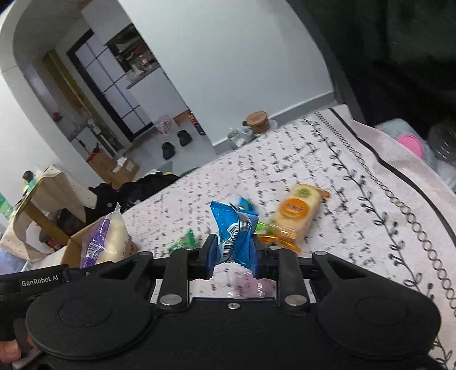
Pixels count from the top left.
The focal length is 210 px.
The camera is 21.9cm above the tabletop.
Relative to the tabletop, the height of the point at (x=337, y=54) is 12.4cm.
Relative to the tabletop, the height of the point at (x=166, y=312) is 17.6cm.
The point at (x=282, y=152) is 0.0cm above the tabletop.
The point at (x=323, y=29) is 16.0cm above the tabletop.
